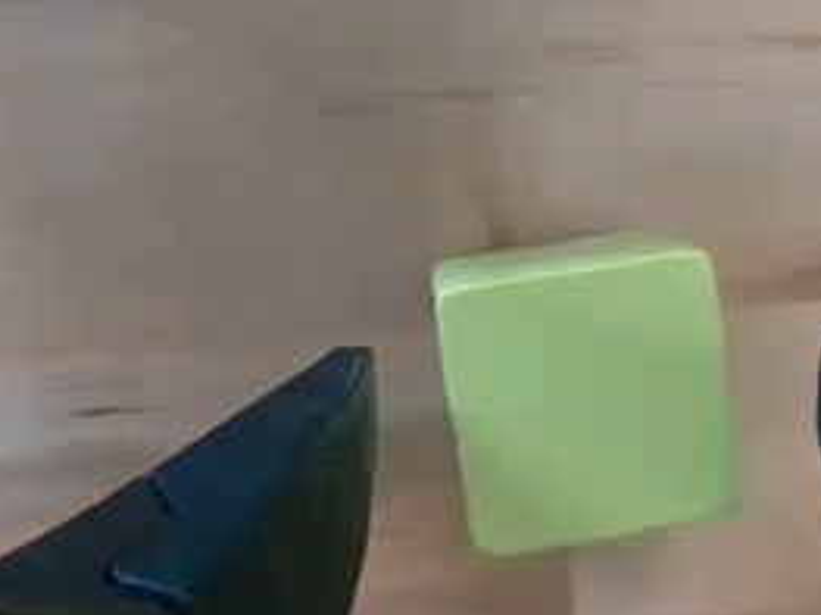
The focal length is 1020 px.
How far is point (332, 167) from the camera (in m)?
0.144
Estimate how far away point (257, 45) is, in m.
0.142
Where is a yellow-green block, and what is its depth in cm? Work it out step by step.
Pixel: (579, 323)
Opposite edges: (451, 410), (724, 372)
Apparent span = √((724 - 451)² + (410 - 372)²) = 276 px
Actual span ≈ 3.1 cm
Distance = focal length × actual span / apparent span = 1020 × 3.1 / 276 = 11.5 cm
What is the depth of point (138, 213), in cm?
14.1
